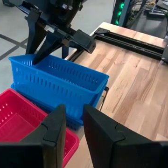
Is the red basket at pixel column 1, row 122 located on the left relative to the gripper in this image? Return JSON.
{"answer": true}
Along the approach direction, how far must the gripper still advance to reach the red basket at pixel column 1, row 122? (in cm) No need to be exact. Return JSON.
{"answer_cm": 14}
